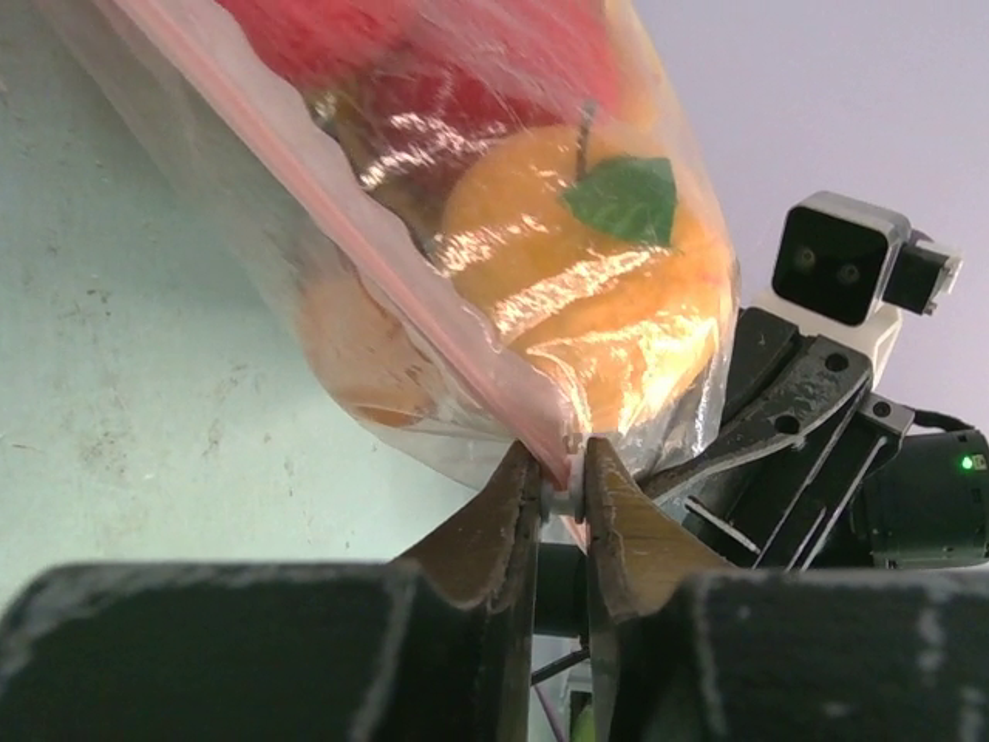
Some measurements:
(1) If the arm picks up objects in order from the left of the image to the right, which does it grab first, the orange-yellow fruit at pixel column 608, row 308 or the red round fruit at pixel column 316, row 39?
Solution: The red round fruit.
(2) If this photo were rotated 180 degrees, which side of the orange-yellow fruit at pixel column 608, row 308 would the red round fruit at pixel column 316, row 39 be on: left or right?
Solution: Right.
